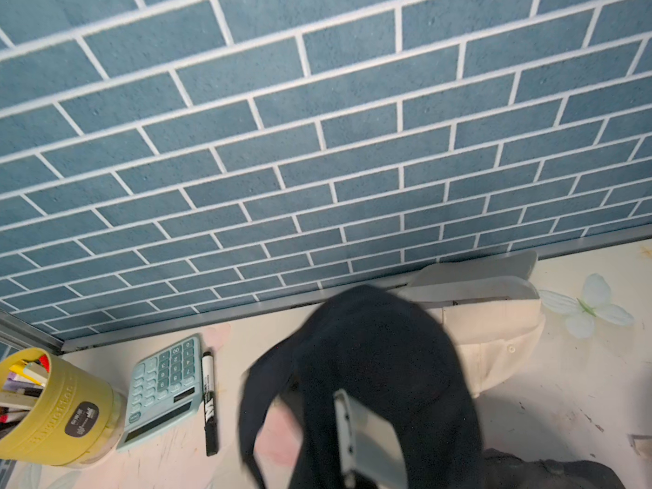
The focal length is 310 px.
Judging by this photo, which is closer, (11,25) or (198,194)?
(11,25)

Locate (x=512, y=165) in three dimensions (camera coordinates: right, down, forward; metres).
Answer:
(0.255, -0.101, 0.431)

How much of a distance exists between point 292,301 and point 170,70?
1.278ft

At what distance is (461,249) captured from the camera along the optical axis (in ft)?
1.807

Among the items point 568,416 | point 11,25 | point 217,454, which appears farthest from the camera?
point 217,454

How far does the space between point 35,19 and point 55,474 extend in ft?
1.911

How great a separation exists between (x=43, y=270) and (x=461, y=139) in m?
0.640

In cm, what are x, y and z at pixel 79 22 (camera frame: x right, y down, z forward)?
(-21.5, -18.0, 27.5)

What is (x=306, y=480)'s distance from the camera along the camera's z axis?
68mm

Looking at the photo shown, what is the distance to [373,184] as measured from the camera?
1.416 feet

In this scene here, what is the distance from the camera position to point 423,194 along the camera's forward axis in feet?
1.482

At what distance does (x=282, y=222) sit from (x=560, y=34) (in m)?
0.372

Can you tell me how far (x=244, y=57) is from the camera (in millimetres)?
307

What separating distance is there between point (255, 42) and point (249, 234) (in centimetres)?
24.8

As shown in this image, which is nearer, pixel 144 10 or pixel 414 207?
pixel 144 10

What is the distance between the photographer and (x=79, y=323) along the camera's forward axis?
0.597 metres

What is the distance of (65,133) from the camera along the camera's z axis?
341 millimetres

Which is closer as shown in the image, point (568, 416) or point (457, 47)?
point (457, 47)

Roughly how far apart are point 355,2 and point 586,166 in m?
0.382

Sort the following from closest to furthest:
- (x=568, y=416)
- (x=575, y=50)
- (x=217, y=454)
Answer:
1. (x=575, y=50)
2. (x=568, y=416)
3. (x=217, y=454)

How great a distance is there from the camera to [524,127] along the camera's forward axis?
1.281 ft

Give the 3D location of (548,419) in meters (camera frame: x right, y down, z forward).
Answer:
(0.283, 0.208, 0.397)

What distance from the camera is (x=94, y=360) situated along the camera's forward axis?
1.922ft
